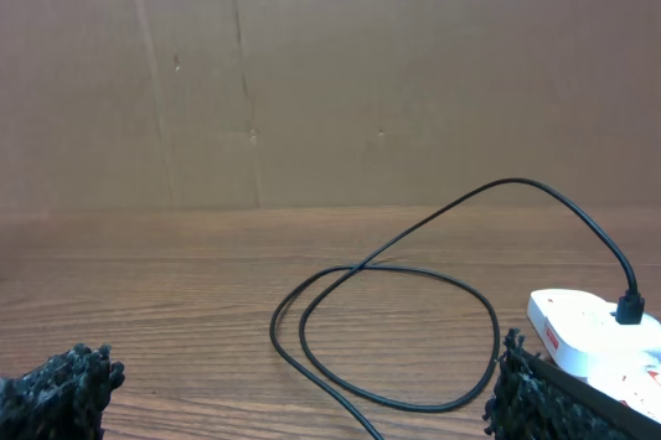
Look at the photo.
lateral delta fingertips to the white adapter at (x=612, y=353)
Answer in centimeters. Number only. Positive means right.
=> 20.2
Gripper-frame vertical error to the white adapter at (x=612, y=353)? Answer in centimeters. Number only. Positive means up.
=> -11.9
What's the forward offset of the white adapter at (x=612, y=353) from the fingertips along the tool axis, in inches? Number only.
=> 5.3
